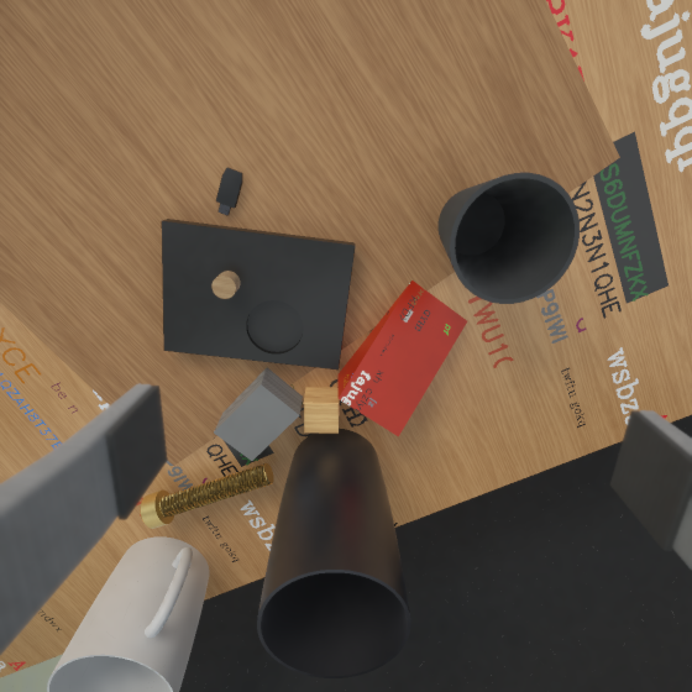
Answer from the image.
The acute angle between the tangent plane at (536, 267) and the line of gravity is 7°.
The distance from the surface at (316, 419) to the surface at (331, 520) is 3.8in.
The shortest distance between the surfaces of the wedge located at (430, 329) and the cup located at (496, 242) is 1.3in.
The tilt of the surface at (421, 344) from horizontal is 24°.
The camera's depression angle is 69°.
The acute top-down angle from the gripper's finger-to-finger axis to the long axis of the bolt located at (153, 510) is 23°.
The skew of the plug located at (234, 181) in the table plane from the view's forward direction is 23°.
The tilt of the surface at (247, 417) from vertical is 90°.
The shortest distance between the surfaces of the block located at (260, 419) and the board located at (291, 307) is 0.4in.
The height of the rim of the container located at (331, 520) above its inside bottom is 6.1in.
